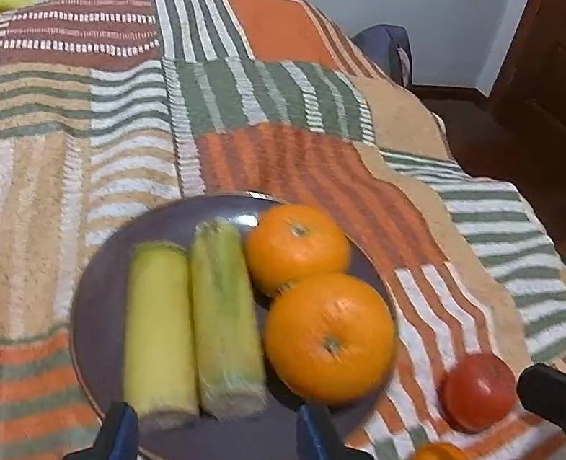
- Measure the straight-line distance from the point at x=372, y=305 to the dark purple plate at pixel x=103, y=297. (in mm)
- approx 153 millimetres
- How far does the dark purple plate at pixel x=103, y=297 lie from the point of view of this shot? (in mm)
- Its depth is about 243 millimetres.
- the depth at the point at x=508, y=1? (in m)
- It's about 1.735 metres away.
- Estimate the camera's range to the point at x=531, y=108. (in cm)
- 182.6 centimetres.
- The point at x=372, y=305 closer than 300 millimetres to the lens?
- Yes.
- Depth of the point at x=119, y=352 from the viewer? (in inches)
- It's 8.8 inches away.
